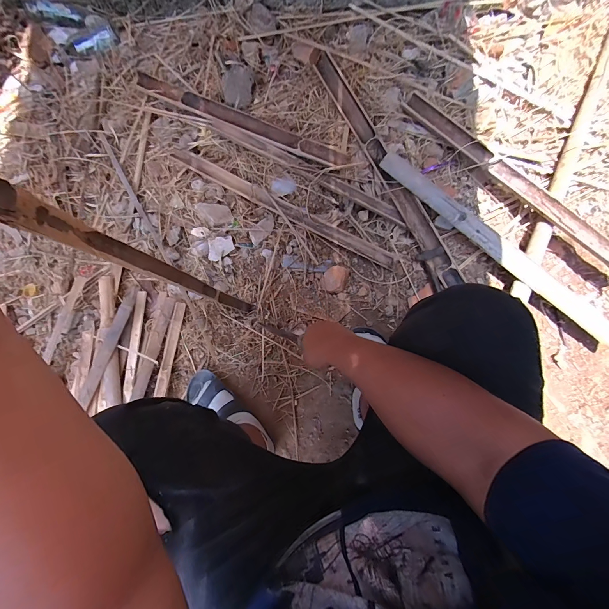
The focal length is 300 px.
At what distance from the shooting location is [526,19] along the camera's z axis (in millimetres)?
1153

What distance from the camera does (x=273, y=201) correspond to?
84.7 cm

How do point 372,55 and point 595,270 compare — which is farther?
point 372,55

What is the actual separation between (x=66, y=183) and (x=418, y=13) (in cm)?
133.4

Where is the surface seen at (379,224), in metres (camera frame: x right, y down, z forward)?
(0.223, -0.238, 0.903)

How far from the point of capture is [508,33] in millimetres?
1149

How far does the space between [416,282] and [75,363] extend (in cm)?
92.8

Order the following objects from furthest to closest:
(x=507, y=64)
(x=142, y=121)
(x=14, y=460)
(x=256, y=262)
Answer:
1. (x=507, y=64)
2. (x=142, y=121)
3. (x=256, y=262)
4. (x=14, y=460)

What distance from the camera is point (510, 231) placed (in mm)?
910

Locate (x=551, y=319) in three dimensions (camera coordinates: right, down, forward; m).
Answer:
(0.693, 0.043, 0.852)

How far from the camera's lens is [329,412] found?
0.756 m

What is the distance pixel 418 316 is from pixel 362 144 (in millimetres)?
687

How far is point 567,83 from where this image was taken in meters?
1.007

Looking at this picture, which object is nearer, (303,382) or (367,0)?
(303,382)

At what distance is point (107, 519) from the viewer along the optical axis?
18.6 centimetres

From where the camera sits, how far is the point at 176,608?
0.684 feet

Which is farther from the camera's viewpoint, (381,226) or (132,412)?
(381,226)

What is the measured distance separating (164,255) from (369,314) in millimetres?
577

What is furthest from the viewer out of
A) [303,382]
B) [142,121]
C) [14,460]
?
[142,121]

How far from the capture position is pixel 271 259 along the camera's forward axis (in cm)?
84.6

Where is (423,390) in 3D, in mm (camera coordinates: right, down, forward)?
(127, 91, 322)

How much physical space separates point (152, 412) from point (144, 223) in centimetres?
66.7

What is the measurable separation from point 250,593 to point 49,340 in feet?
2.612
